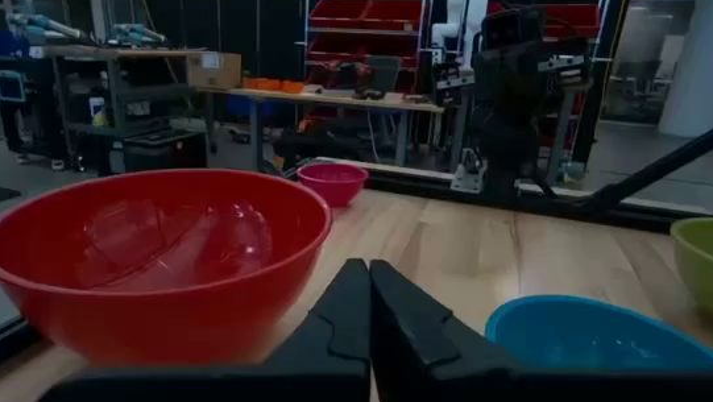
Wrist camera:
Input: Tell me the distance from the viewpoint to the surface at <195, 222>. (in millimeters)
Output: About 436 millimeters.
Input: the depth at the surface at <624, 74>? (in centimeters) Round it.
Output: About 470 centimeters.
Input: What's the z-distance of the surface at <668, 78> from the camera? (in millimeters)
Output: About 4544 millimeters.
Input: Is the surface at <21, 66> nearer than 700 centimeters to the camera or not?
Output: Yes.
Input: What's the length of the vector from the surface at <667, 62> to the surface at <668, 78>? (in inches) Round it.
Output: About 6 inches.
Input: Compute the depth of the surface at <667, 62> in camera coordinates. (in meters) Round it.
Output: About 4.53 meters.
